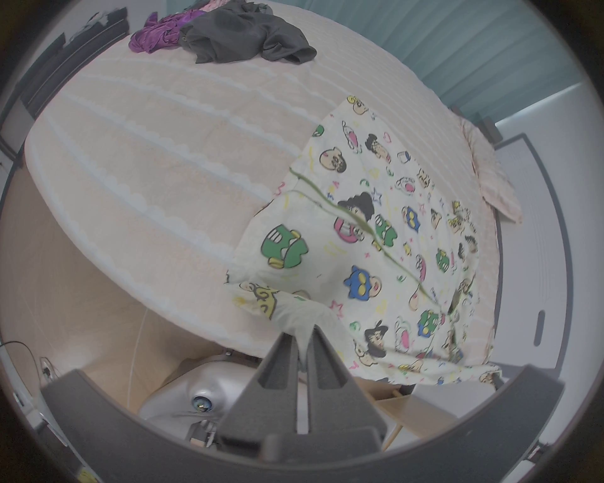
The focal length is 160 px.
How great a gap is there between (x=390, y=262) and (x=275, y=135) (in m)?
0.232

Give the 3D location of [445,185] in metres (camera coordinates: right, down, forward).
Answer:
(0.388, -0.152, 0.336)

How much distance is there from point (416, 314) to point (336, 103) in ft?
1.294

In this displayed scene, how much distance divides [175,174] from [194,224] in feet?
0.215

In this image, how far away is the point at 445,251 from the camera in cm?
27.5

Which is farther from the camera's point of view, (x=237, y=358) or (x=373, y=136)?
(x=237, y=358)

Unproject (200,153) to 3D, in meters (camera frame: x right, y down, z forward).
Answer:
(-0.119, -0.104, 0.159)

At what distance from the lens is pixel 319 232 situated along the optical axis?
0.175m

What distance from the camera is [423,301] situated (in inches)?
8.74

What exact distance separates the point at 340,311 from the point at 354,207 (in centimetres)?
12.9

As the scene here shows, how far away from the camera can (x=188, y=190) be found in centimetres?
15.0

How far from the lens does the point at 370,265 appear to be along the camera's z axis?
0.644 ft

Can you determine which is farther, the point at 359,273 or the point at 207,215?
the point at 359,273

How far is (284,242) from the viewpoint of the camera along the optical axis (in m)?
0.166

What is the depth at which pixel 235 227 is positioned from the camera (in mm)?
161

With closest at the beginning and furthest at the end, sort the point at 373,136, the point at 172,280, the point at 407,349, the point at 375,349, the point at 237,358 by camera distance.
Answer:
1. the point at 172,280
2. the point at 375,349
3. the point at 407,349
4. the point at 373,136
5. the point at 237,358

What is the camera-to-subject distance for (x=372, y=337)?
7.62 inches

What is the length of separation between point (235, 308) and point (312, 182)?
16.5 cm

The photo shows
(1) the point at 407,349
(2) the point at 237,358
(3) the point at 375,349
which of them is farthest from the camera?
(2) the point at 237,358

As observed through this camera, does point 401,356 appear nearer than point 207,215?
No

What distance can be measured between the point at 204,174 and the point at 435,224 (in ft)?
1.343

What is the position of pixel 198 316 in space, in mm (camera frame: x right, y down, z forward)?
(-103, 75, 139)

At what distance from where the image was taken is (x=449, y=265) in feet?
0.877
